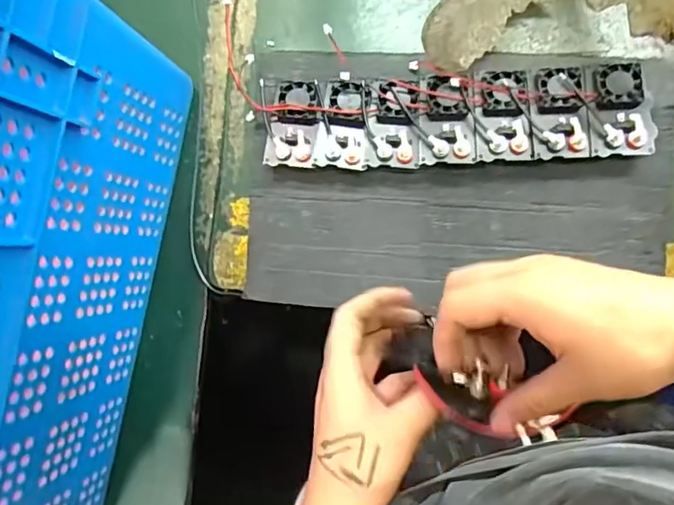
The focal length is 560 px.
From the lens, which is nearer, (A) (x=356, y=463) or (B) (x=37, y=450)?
(A) (x=356, y=463)

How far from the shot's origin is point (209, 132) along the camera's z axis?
59.9 cm

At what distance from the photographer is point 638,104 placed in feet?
1.69

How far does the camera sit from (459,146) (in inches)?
21.01

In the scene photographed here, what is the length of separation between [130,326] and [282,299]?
15.6 centimetres

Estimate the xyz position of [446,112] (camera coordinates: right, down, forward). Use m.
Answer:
(0.105, -0.134, 0.540)

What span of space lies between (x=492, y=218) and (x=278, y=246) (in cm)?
21.6

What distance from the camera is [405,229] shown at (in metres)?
0.57

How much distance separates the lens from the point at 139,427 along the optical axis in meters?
0.61

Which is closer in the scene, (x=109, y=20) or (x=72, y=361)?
(x=109, y=20)

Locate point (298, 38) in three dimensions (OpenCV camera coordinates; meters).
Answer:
(-0.040, -0.221, 0.582)

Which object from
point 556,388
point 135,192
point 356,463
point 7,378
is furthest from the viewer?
point 135,192

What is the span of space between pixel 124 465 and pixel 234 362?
0.60 metres

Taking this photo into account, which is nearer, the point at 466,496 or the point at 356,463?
the point at 356,463

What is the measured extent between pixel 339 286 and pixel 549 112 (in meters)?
0.26

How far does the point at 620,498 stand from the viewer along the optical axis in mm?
340

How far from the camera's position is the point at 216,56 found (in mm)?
596

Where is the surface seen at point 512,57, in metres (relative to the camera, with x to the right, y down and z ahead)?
(0.170, -0.188, 0.545)

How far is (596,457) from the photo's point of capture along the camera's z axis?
0.41 metres

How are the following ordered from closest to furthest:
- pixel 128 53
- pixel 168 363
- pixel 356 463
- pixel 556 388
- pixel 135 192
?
pixel 556 388 → pixel 356 463 → pixel 128 53 → pixel 135 192 → pixel 168 363

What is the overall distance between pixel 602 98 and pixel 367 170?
0.23 metres

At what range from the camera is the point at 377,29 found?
0.58m

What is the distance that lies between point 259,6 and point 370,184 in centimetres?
22.4
